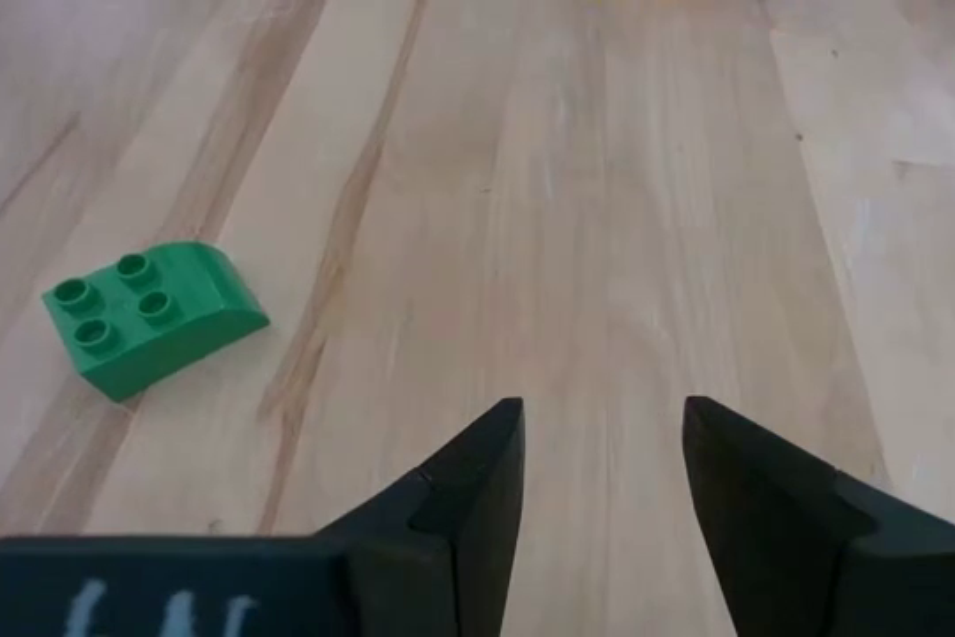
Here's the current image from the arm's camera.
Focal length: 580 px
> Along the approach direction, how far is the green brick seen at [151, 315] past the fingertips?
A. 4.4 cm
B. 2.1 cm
A.
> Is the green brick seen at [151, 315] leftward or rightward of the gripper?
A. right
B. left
B.
